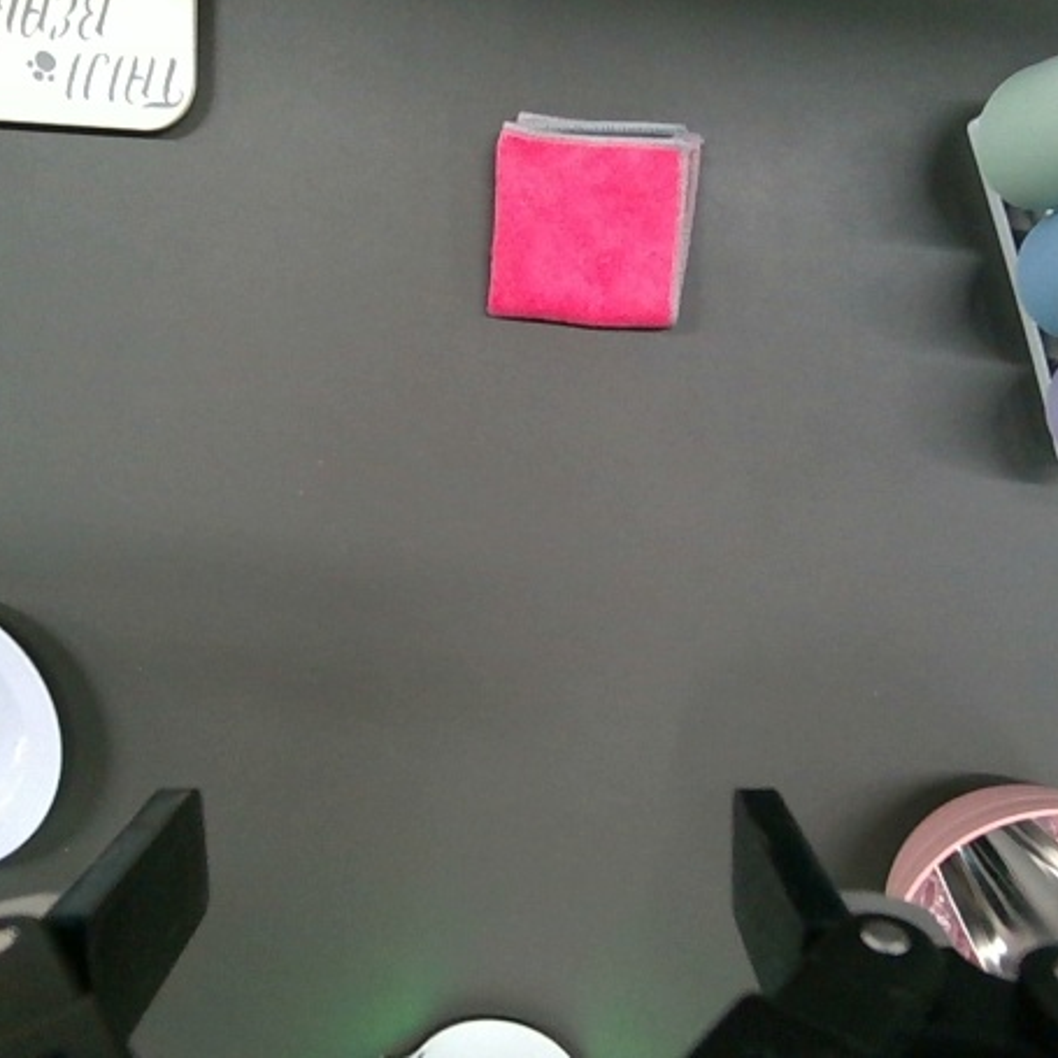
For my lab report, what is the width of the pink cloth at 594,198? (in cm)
11.9 cm
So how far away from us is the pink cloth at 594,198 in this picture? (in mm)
554 mm
